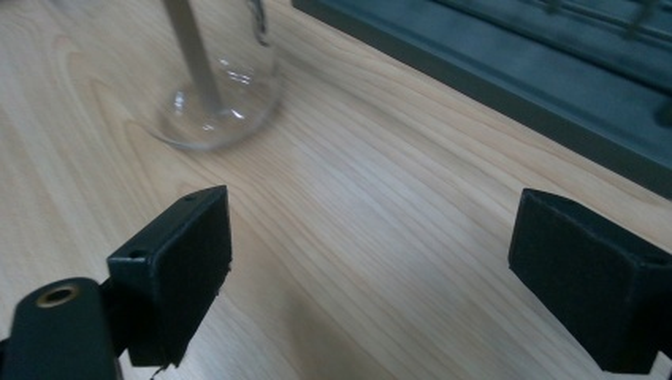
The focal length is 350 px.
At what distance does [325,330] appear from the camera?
0.118m

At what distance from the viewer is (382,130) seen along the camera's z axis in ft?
0.542

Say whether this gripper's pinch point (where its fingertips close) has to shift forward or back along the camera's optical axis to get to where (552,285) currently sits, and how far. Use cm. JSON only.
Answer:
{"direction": "back", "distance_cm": 3.5}

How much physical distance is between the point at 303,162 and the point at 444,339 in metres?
0.092

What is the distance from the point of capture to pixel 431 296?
0.121 m

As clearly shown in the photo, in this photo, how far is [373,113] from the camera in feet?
0.565

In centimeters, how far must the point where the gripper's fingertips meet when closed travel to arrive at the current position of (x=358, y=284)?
3.1

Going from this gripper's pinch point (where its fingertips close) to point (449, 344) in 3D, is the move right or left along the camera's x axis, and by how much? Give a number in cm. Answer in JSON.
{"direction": "right", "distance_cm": 2.8}

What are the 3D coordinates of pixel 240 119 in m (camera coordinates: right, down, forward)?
(-0.048, -0.035, 0.172)

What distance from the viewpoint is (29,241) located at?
0.146 meters

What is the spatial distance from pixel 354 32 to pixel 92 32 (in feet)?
0.595

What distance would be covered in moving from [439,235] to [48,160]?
0.628ft

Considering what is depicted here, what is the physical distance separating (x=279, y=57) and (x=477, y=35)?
0.358ft

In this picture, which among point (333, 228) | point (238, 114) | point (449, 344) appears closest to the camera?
point (449, 344)

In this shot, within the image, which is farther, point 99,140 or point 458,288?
point 99,140

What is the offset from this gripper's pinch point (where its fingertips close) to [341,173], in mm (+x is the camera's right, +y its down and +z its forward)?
(-6, -14, 41)

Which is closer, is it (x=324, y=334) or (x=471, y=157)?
(x=324, y=334)

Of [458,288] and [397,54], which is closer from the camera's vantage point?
[458,288]

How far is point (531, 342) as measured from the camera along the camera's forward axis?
11.0 centimetres

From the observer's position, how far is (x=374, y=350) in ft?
0.370

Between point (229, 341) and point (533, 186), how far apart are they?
0.434ft

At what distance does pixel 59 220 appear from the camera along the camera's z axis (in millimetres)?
151

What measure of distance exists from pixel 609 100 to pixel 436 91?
0.073 meters

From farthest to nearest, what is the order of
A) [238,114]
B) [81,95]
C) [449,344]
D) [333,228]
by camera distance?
[81,95], [238,114], [333,228], [449,344]

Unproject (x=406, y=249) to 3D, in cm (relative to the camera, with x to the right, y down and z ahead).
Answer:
(2.7, 2.3, 13.1)

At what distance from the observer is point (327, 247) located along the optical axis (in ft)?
0.440

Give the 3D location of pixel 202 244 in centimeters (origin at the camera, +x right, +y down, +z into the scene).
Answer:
(-2.9, 1.2, 7.5)
